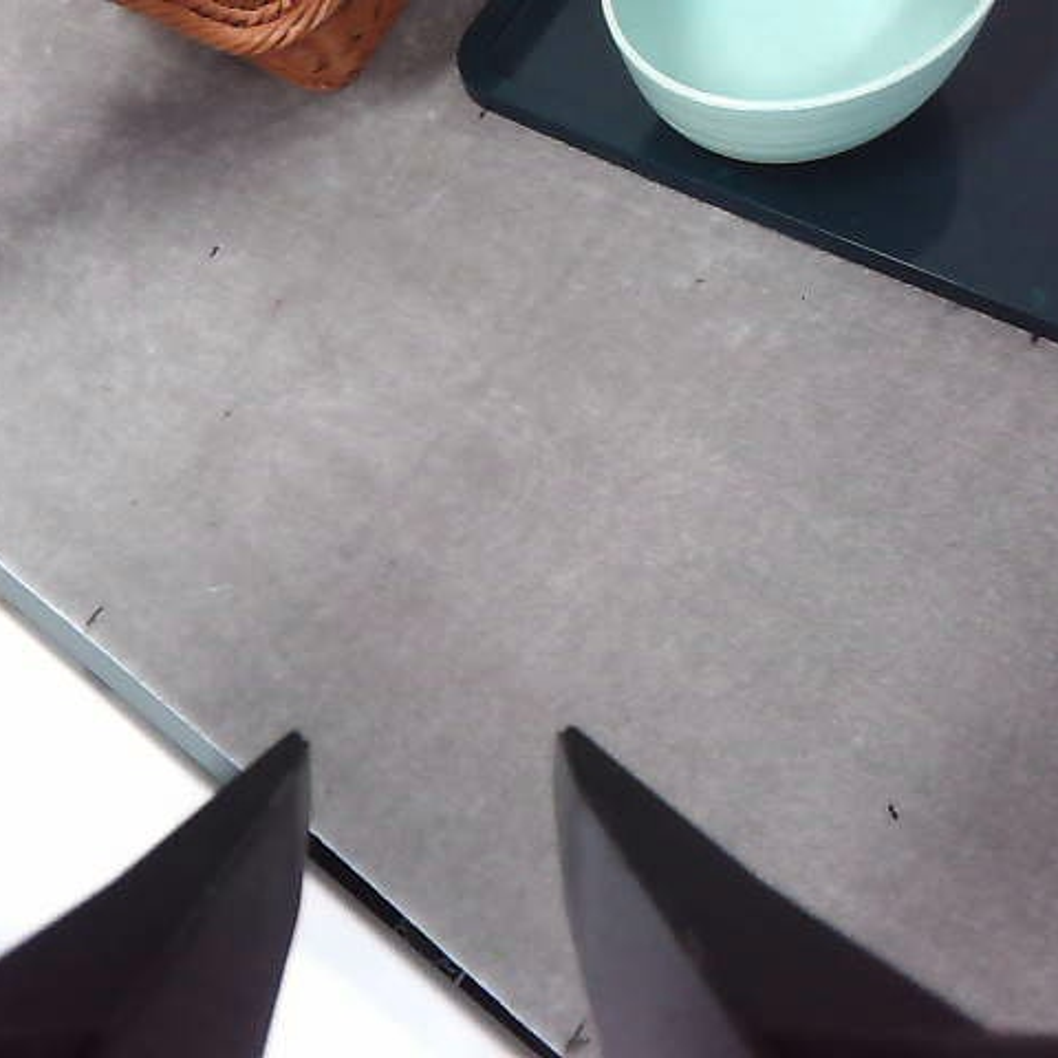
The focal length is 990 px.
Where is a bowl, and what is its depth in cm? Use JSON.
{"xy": [799, 80], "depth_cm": 35.3}
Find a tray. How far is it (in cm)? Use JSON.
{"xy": [1026, 221], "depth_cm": 31.4}
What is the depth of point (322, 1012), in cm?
29.8
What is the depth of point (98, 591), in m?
0.375
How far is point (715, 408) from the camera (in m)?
0.327
